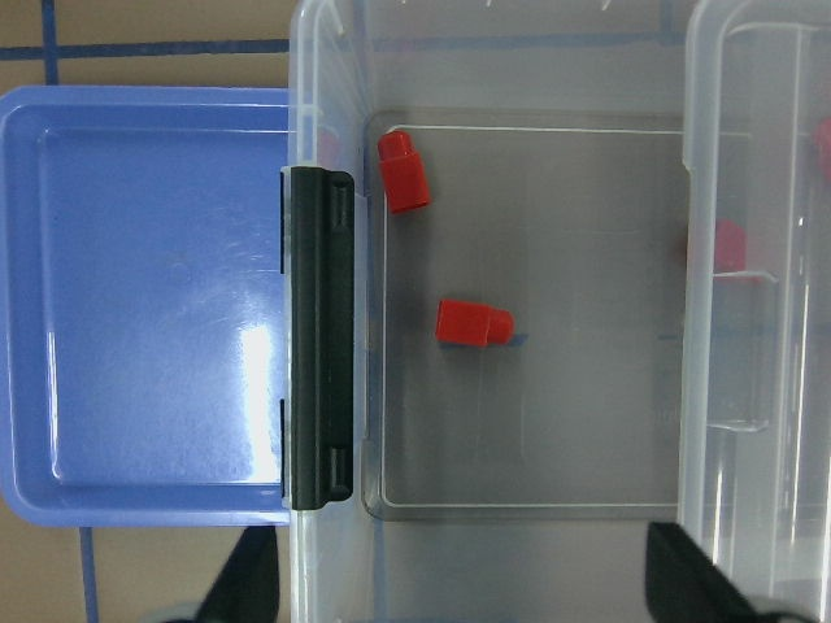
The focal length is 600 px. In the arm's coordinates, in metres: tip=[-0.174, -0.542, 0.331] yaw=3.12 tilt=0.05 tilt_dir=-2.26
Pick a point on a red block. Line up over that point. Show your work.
Red block: at (465, 323)
Spot straight below the gripper: (423, 357)
Gap right in the image ≈ 0.030 m
Gap up in the image ≈ 0.030 m
Image right, in the arm's axes = (cos(yaw), sin(yaw)) = (cos(3.12), sin(3.12)) = (-1.000, 0.022)
Image up, in the arm's axes = (-sin(yaw), cos(yaw)) = (-0.022, -1.000)
Move = gap right × image right + gap up × image up = 0.030 × (-1.000, 0.022) + 0.030 × (-0.022, -1.000) = (-0.031, -0.029) m
Goal = tip + move = (-0.174, -0.542) + (-0.031, -0.029) = (-0.205, -0.571) m
Length of the move = √((-0.031)² + (-0.029)²) = 0.042 m
Lined up to begin with (within 0.02 m)? 0.042 ≥ 0.02, so no
